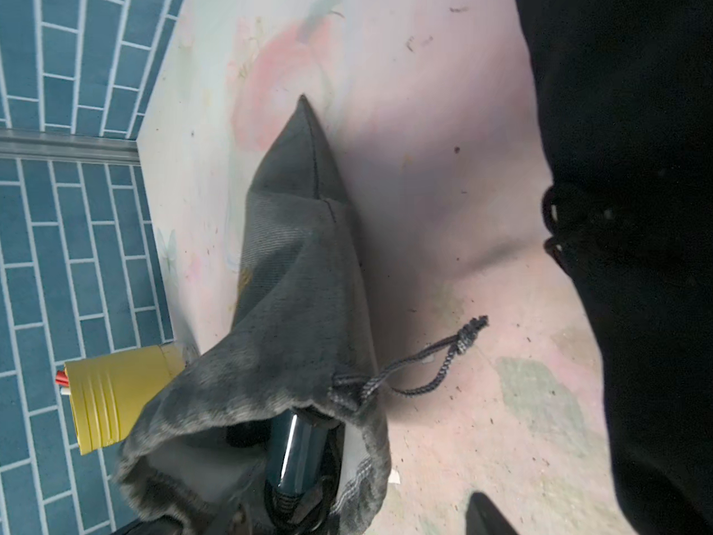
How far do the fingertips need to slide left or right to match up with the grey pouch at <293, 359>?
My estimate is 1.0 in left.
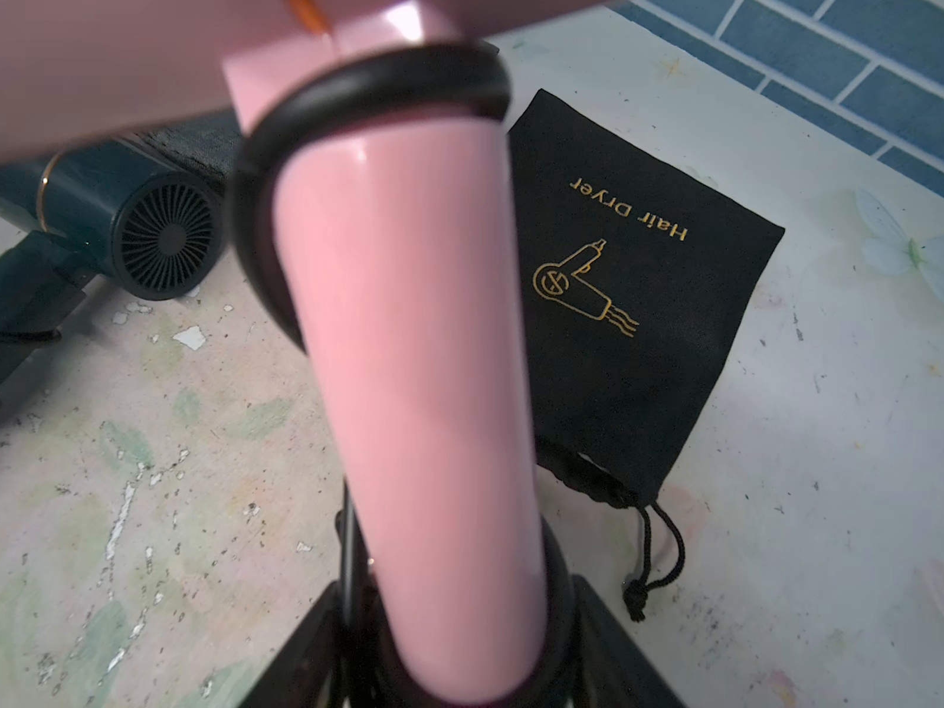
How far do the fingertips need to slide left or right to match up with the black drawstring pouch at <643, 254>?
My estimate is 5.4 in right.
